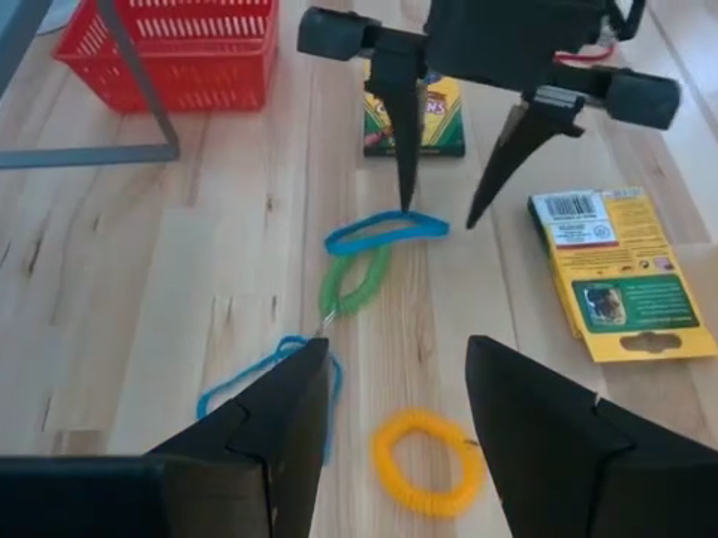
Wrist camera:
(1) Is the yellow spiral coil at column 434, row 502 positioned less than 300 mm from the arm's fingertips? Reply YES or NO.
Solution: YES
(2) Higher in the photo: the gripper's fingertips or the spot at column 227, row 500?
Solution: the gripper's fingertips
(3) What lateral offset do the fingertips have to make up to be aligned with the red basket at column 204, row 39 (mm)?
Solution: left 148
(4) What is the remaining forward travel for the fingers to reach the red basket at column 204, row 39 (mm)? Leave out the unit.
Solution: 372
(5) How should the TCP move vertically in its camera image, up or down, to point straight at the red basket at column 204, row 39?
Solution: up
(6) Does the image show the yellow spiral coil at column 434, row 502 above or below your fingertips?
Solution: below
